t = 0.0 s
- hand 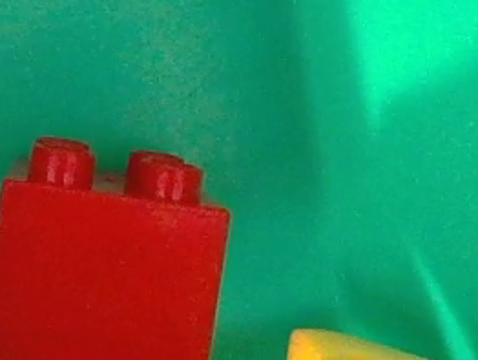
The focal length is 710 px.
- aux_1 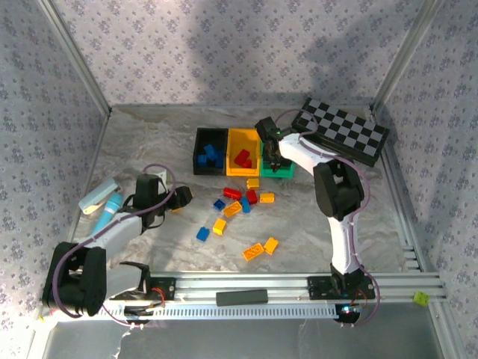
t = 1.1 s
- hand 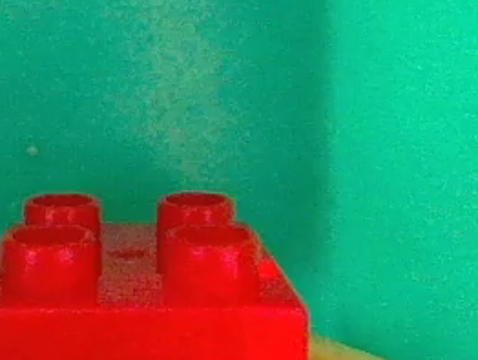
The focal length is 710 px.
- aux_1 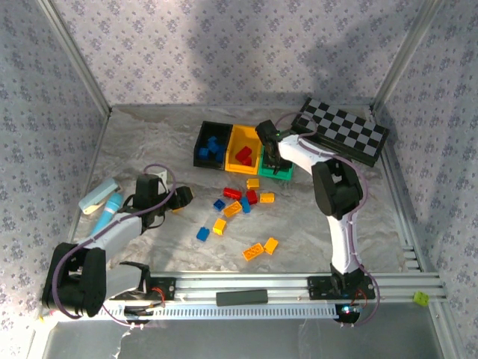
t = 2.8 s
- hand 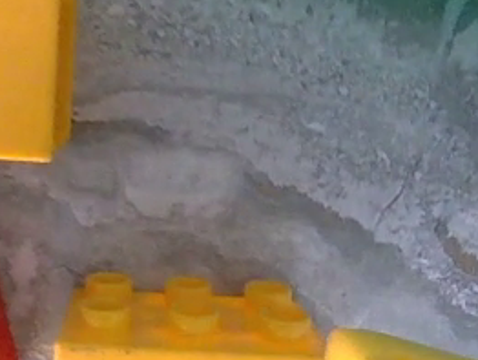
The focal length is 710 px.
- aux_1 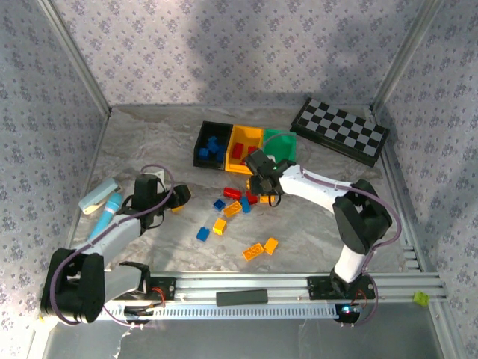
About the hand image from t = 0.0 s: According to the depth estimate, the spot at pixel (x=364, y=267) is 5.0 in from the camera.
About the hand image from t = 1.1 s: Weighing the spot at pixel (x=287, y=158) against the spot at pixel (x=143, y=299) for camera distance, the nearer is the spot at pixel (x=143, y=299).
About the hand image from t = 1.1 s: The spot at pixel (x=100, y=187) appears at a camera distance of 4.3 in.
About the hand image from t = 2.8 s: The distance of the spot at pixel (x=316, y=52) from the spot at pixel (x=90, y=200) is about 2.2 in.
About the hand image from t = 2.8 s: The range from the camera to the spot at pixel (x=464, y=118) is 6.2 in.
